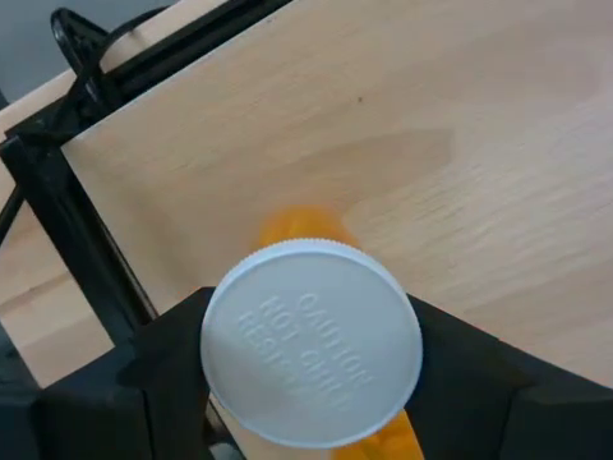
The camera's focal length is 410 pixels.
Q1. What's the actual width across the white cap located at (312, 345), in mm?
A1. 44 mm.

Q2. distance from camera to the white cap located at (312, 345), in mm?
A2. 82 mm.

